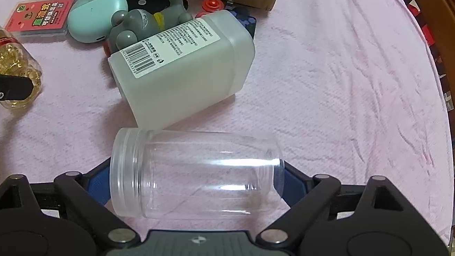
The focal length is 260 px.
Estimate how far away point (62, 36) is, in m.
0.217
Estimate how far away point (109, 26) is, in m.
0.203
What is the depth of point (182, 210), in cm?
10.7
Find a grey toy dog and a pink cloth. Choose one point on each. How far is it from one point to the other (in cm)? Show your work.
Grey toy dog: at (137, 25), depth: about 17.7 cm
Pink cloth: at (343, 79), depth: about 21.6 cm
Difference across the image: about 18.4 cm
Depth difference = 21.6 - 17.7 = 3.9 cm
Total distance = sqrt(difference across the image^2 + depth difference^2) = sqrt(18.4^2 + 3.9^2) = 18.8 cm
